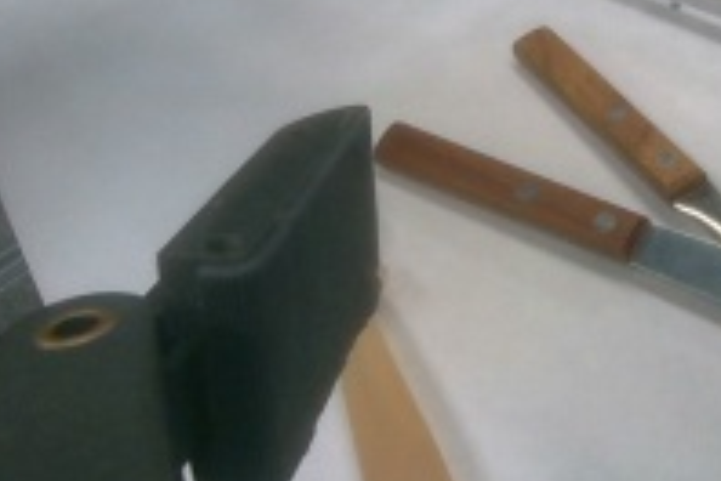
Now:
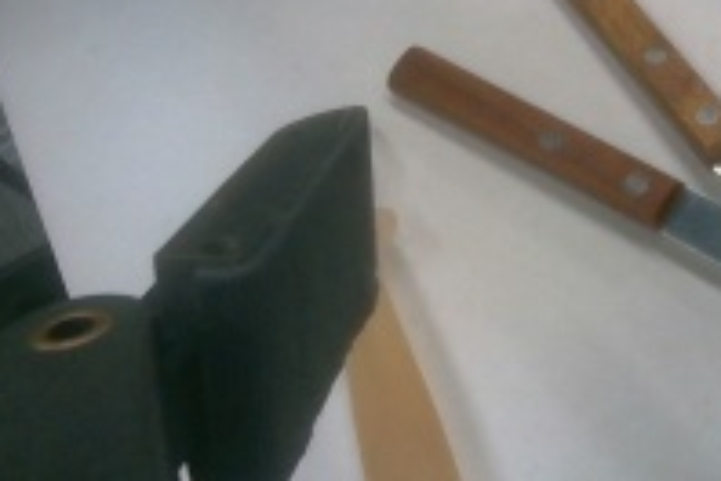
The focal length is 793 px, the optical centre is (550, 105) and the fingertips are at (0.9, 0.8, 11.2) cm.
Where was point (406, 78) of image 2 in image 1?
[390, 151]
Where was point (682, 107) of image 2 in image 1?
[642, 154]
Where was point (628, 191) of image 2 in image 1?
[598, 228]
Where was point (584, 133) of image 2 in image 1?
[555, 183]
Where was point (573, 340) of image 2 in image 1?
[556, 368]
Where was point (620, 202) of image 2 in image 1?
[592, 240]
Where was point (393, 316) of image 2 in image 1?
[388, 356]
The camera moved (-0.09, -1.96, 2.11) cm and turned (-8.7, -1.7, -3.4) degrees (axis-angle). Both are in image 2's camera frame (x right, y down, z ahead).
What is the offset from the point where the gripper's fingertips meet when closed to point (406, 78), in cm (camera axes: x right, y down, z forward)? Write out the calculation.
Match in image 1: (390, 151)
Lens distortion: small
Without the rotation = (390, 151) rotated by (8.7, 1.7, 3.4) degrees = (415, 22)
Shift in y = 22 - 78 = -56 px
Pixels from centre = 22 - 105 = -83 px
Depth = (focal length × move down - pixels from centre × move ahead) / shift = (793 × (-1.96) - (-83) × 2.11) / (-56) = (-1554.28 - (-175.13)) / (-56) = -1379.15 / (-56) = 24.6 cm
Right of the camera = (x - centre x) × depth / focal length = (406 - 550) × 24.6 / 793 = -4.5 cm
Down from the camera = (y - centre y) × depth / focal length = (78 - 105) × 24.6 / 793 = -0.8 cm
From the fingertips = (right, down, depth) - fingertips = (-4.5, -0.8, 24.6) - (0.9, 0.8, 11.2) = (-5.4, -1.6, 13.4) cm
Would closing now pinch that exact spot? no
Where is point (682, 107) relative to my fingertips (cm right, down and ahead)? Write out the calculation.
Match in image 1: (642, 154)
Lens distortion: small
Without the rotation = (642, 154) rotated by (8.7, 1.7, 3.4) degrees = (667, 39)
Shift in y = 39 - 107 = -68 px
Pixels from centre = 39 - 105 = -66 px
Depth = (focal length × move down - pixels from centre × move ahead) / shift = (793 × (-1.96) - (-66) × 2.11) / (-68) = (-1554.28 - (-139.26)) / (-68) = -1415.02 / (-68) = 20.8 cm
Right of the camera = (x - centre x) × depth / focal length = (682 - 550) × 20.8 / 793 = 3.5 cm
Down from the camera = (y - centre y) × depth / focal length = (107 - 105) × 20.8 / 793 = 0.1 cm
From the fingertips = (right, down, depth) - fingertips = (3.5, 0.1, 20.8) - (0.9, 0.8, 11.2) = (2.6, -0.7, 9.6) cm
Would closing now pinch that exact spot? no
